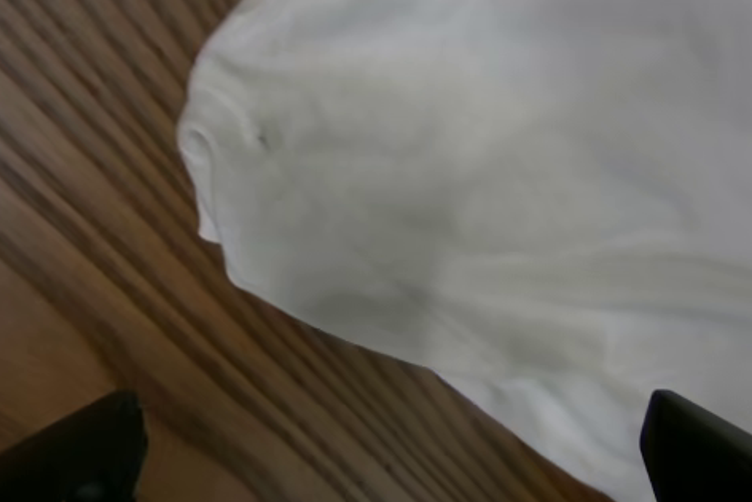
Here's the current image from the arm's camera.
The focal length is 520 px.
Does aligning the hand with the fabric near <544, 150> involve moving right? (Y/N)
Y
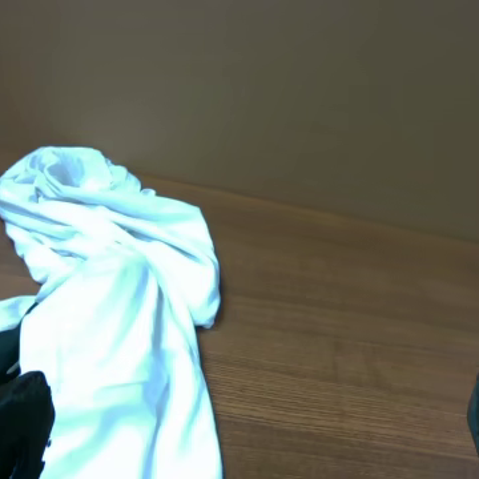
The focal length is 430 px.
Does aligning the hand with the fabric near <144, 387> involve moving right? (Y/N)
N
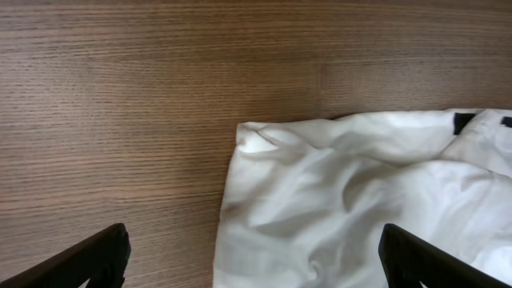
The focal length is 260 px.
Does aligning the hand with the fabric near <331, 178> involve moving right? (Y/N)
Y
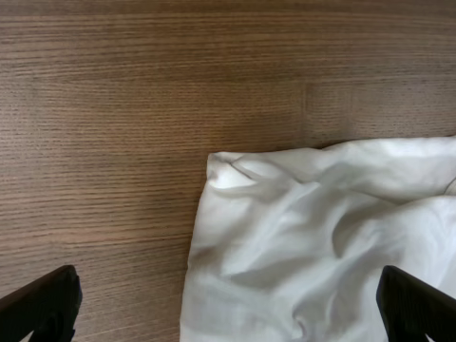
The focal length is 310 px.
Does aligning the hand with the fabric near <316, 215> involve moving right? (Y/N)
Y
